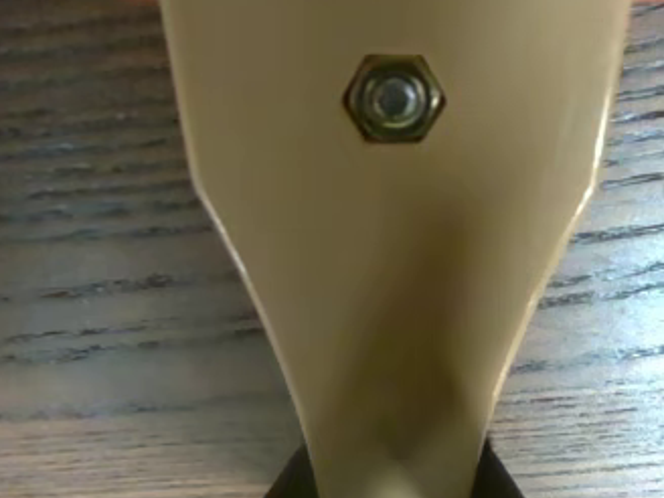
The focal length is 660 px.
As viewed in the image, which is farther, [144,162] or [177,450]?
[177,450]

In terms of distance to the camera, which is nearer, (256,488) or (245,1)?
(245,1)

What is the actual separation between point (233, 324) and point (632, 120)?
5.3cm

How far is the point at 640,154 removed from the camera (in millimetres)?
68

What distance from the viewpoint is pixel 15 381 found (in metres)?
0.095

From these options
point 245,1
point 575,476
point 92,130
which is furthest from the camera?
point 575,476

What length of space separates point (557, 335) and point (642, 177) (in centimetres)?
2.3

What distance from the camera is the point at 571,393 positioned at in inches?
3.38

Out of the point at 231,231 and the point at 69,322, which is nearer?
the point at 231,231

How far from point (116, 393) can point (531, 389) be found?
0.057m

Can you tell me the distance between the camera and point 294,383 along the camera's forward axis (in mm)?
69

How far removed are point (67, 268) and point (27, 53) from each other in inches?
1.04

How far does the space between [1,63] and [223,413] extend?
5.2 centimetres

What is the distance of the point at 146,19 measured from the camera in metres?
0.067

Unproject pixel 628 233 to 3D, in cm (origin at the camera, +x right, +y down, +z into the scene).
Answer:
(3.4, -0.2, 7.3)

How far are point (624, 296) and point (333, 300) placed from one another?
0.038 m

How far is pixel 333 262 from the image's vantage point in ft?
0.198

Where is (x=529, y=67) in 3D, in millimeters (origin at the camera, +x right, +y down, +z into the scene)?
(15, -14, 49)

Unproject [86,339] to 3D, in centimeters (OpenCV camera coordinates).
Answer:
(-3.2, 1.2, 9.0)

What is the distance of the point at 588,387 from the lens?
85 millimetres

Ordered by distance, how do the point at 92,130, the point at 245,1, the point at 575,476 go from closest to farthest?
the point at 245,1 → the point at 92,130 → the point at 575,476

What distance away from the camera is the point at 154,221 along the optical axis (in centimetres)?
7.9

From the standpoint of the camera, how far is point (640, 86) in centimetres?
6.4
